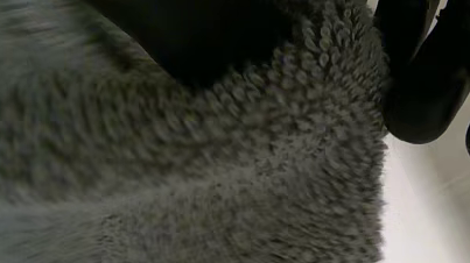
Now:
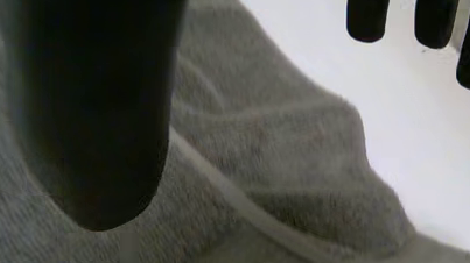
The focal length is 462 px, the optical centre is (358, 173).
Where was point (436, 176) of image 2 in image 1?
out of view
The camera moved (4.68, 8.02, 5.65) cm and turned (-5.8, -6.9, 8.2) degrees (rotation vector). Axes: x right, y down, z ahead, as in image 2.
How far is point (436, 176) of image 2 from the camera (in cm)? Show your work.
Same point in image 1: out of view, so can't triangulate
Estimated depth ≈ 45.9 cm
